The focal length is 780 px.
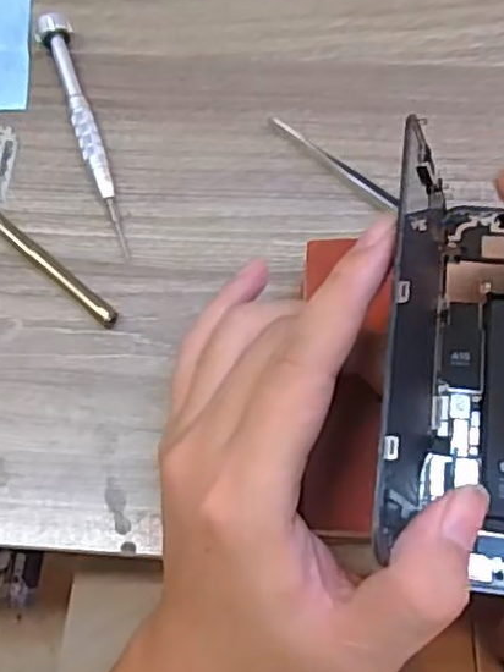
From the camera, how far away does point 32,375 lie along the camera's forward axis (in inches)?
13.47

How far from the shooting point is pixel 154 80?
387 millimetres

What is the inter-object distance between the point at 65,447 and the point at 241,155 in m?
0.159

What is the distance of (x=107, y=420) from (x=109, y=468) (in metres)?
0.021

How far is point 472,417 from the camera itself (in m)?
0.286

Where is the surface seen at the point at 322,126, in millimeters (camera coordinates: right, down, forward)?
(33, -100, 378)

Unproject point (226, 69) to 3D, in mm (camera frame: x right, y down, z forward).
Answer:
(-13, -130, 386)

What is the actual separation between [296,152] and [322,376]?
6.78 inches

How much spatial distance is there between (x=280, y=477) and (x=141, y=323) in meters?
0.140

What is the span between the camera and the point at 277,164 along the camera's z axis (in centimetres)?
37.2

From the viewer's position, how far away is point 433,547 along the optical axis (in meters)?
0.215

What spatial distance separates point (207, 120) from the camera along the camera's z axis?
14.99 inches

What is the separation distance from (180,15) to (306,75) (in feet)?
0.236

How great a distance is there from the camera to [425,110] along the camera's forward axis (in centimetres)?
38.0

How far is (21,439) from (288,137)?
0.186 metres

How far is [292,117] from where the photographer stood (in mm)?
379

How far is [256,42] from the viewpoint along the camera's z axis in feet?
1.286

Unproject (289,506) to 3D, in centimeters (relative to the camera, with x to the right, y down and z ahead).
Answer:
(1.1, 5.1, 23.2)
